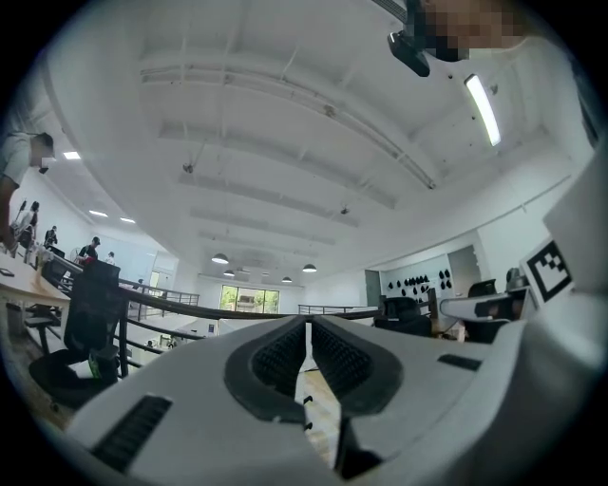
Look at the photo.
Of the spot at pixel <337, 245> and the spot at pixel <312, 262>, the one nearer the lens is the spot at pixel <337, 245>.
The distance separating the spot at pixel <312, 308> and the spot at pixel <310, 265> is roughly 3.1 meters.
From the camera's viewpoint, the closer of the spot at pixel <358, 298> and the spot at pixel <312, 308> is the spot at pixel <358, 298>.
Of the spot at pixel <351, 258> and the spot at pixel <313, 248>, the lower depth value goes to the spot at pixel <351, 258>.
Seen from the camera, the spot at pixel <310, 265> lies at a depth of 5.1 meters.
